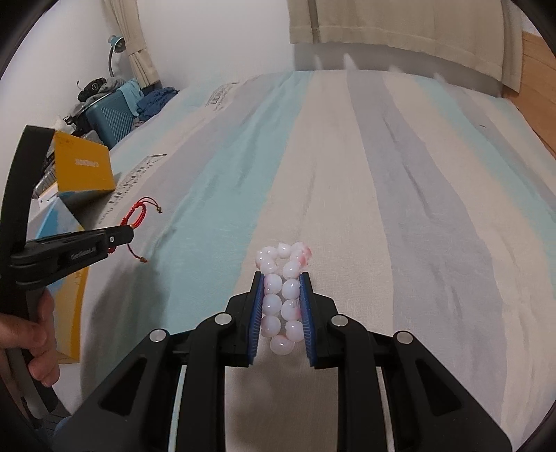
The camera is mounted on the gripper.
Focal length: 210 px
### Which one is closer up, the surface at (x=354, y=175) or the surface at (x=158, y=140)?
surface at (x=354, y=175)

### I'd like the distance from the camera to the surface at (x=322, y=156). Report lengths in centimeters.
35.0

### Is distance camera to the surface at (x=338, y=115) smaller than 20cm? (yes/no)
No

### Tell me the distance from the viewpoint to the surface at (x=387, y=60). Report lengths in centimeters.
70.7

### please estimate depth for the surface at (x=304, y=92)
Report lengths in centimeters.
62.8

